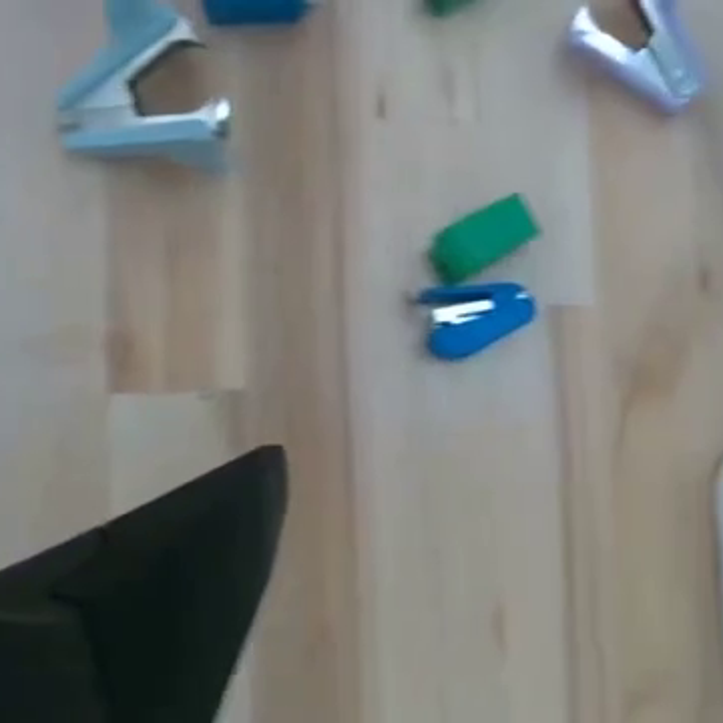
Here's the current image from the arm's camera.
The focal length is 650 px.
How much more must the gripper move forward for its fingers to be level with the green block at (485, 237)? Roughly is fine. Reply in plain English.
Along where the gripper points, the separation between its tips and the green block at (485, 237) is 13 cm.
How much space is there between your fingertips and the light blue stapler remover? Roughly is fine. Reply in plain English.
The gap from the gripper tips to the light blue stapler remover is around 18 cm.
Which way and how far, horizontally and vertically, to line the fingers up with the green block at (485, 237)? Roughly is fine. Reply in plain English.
To point right at the green block at (485, 237), I need to shift 0 cm to the left and 2 cm up.
